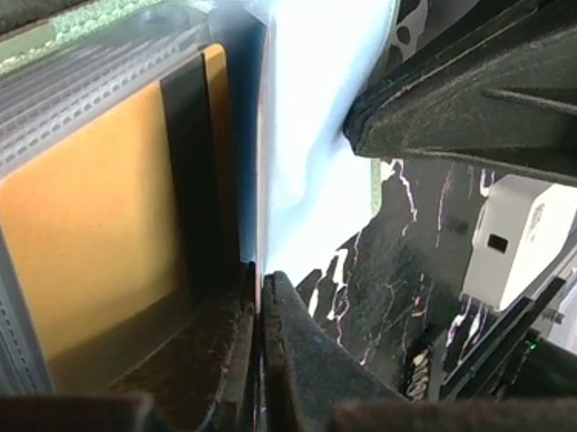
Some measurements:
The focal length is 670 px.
The spot at (242, 14) sits 12.5 cm from the camera.
The image puts the spot at (566, 6) at a depth of 16.6 cm.
The z-distance from the camera to the spot at (148, 279) is 11.6 cm.
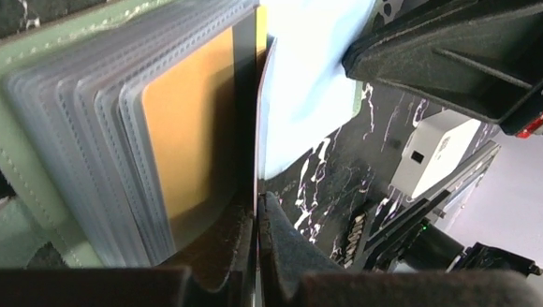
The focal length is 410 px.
The spot at (116, 57) sits 8.9 cm from the camera.
The image puts the spot at (212, 135) at a depth of 11.8 cm.
The z-distance from the camera to the spot at (146, 11) is 10.5 cm.
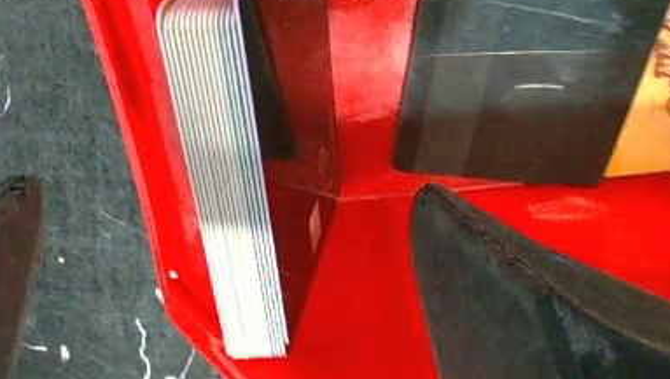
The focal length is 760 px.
The spot at (230, 177) sits 13.5 cm from the camera.
The image puts the spot at (317, 131) at a depth of 19.3 cm.
The z-distance from the camera to the spot at (42, 145) is 19.5 cm.
